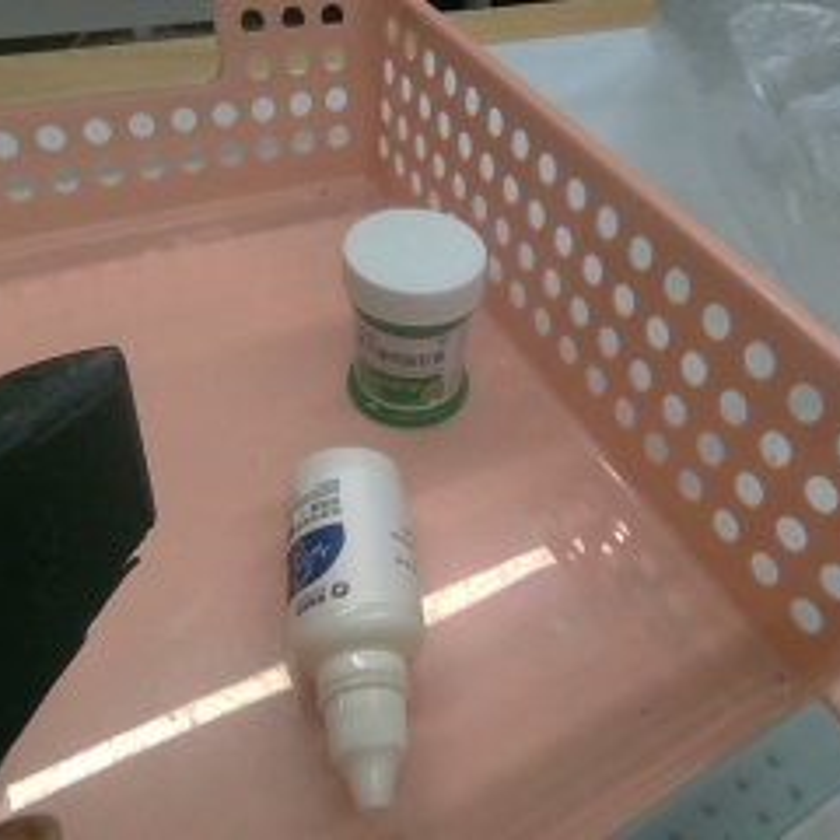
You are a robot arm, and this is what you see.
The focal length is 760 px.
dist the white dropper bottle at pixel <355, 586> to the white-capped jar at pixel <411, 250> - 3.7 inches
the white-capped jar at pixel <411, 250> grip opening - 1.2 inches
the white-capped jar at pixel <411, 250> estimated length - 2.5 inches
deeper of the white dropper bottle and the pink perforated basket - the pink perforated basket
